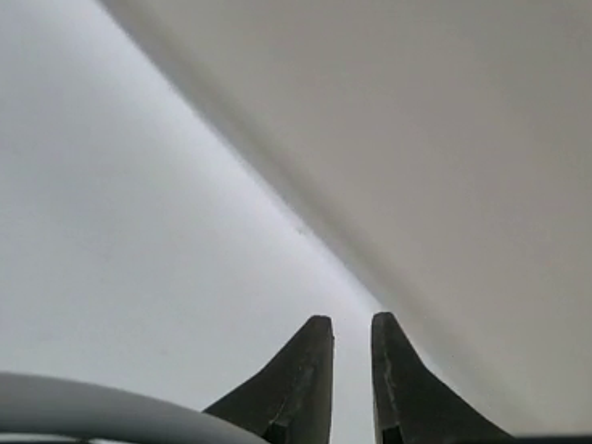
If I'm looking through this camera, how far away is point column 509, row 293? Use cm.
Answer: 51.7 centimeters.
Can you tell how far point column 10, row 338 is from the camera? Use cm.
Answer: 40.6 centimeters.
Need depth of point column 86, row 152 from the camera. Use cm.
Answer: 47.4 centimeters.
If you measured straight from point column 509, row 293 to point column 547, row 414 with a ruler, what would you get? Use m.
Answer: 0.163 meters.
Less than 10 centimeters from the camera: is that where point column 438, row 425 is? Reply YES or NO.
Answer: YES.
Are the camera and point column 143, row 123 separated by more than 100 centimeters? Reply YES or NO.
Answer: NO.
